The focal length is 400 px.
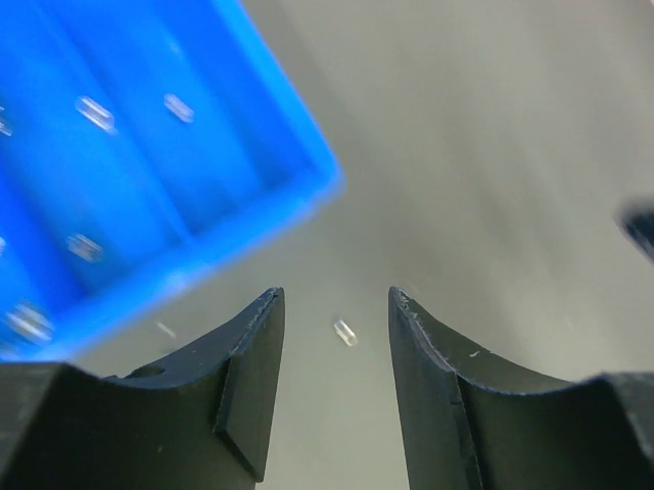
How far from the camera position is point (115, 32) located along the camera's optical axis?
0.28 metres

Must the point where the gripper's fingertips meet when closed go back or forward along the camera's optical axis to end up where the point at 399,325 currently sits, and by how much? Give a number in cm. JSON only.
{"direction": "back", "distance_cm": 2.8}

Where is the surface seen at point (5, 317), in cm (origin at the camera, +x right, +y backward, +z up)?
(-20.9, -25.2, -4.6)

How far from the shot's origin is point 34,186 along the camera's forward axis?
0.862 feet

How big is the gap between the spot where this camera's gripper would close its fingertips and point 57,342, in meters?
0.14

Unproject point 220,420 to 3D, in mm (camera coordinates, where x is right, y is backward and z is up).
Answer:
(-20, -70, -31)

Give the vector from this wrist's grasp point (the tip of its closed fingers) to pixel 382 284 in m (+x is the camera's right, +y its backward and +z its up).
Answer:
(0.037, -0.150, -0.010)

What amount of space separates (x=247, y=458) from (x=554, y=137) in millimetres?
351

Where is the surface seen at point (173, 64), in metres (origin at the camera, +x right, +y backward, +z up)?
(-0.114, -0.284, 0.130)

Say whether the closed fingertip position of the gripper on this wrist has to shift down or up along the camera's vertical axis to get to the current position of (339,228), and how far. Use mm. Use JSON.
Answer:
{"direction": "up", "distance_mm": 32}

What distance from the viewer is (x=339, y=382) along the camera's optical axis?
11.33 inches

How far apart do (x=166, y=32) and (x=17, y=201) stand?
0.15m

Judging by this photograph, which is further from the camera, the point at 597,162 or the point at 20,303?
the point at 597,162

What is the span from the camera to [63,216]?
264mm

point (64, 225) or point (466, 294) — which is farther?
point (466, 294)

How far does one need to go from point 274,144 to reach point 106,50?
0.446 feet

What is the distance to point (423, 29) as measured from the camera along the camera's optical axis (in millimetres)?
326

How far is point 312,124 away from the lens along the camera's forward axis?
0.708 ft

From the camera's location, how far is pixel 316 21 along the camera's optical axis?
312mm

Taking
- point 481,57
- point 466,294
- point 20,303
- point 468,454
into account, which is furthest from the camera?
point 481,57

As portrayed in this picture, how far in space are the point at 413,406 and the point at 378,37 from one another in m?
0.30

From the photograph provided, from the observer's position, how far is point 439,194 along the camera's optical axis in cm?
31.4

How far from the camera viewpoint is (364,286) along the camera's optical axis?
0.30 m

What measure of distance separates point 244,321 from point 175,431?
0.05 meters

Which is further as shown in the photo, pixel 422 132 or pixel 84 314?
pixel 422 132

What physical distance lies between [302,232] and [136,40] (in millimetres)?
181

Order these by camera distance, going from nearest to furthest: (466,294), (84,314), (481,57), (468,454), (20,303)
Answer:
(468,454)
(84,314)
(20,303)
(466,294)
(481,57)
